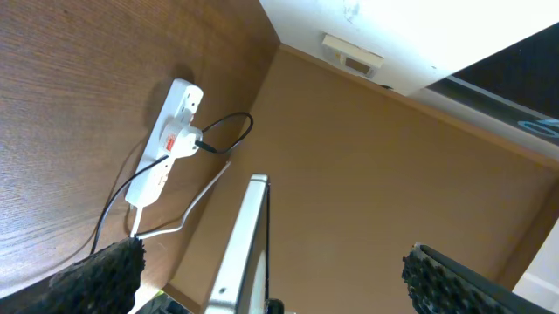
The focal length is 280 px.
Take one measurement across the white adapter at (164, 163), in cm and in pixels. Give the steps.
Real span ≈ 20.6 cm
Endpoints: (146, 206), (197, 87)
Apparent span = sqrt((197 - 146)^2 + (206 - 87)^2) = 129 px
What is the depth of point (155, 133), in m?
0.413
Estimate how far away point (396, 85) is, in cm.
65.9
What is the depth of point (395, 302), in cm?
73.7
